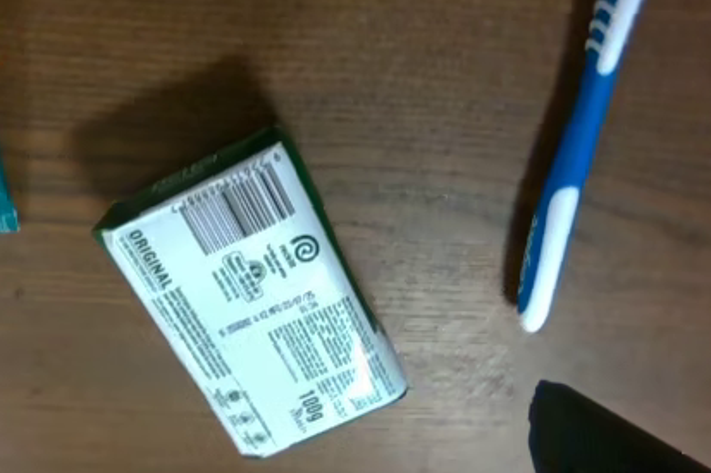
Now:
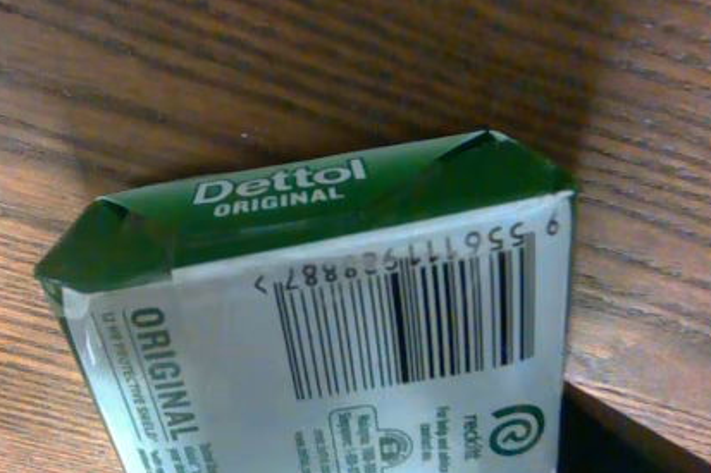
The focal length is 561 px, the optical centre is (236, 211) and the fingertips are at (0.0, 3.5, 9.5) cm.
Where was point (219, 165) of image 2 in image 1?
[162, 174]
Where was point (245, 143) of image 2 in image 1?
[171, 161]
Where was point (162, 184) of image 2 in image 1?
[140, 189]
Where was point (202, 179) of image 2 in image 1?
[156, 182]
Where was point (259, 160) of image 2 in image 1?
[179, 167]
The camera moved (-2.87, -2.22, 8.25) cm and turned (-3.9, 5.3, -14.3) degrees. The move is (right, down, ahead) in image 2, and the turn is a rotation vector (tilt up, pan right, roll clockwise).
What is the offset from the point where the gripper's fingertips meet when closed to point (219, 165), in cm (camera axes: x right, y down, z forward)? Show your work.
In image 1: (162, 174)
Lens distortion: small
Corrected for the turn = (162, 174) rotated by (3.9, -5.3, 14.3) degrees = (125, 111)
Disparity in x = 125 − 219 = -94 px
Pixels from centre = 125 − 236 = -111 px
Depth = (focal length × move right − pixels from centre × move ahead) ÷ disparity = (561 × (-2.87) − (-111) × 8.25) ÷ (-94) = (-1610.07 − (-915.75)) ÷ (-94) = -694.32 ÷ (-94) = 7.4 cm
Right of the camera = (x − centre x) × depth ÷ focal length = (219 − 236) × 7.4 ÷ 561 = -0.2 cm
Down from the camera = (y − centre y) × depth ÷ focal length = (165 − 211) × 7.4 ÷ 561 = -0.6 cm
From the fingertips = (right, down, depth) − fingertips = (-0.2, -0.6, 7.4) − (0.0, 3.5, 9.5) = (-0.2, -4.1, -2.1) cm
Between the fingers? no
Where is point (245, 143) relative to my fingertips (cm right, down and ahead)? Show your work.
In image 1: (171, 161)
Lens distortion: small
Corrected for the turn = (171, 161) rotated by (3.9, -5.3, 14.3) degrees = (137, 100)
Disparity in x = 137 − 245 = -108 px
Pixels from centre = 137 − 236 = -99 px
Depth = (focal length × move right − pixels from centre × move ahead) ÷ disparity = (561 × (-2.87) − (-99) × 8.25) ÷ (-108) = (-1610.07 − (-816.75)) ÷ (-108) = -793.32 ÷ (-108) = 7.3 cm
Right of the camera = (x − centre x) × depth ÷ focal length = (245 − 236) × 7.3 ÷ 561 = 0.1 cm
Down from the camera = (y − centre y) × depth ÷ focal length = (143 − 211) × 7.3 ÷ 561 = -0.9 cm
From the fingertips = (right, down, depth) − fingertips = (0.1, -0.9, 7.3) − (0.0, 3.5, 9.5) = (0.1, -4.4, -2.2) cm
Between the fingers? no
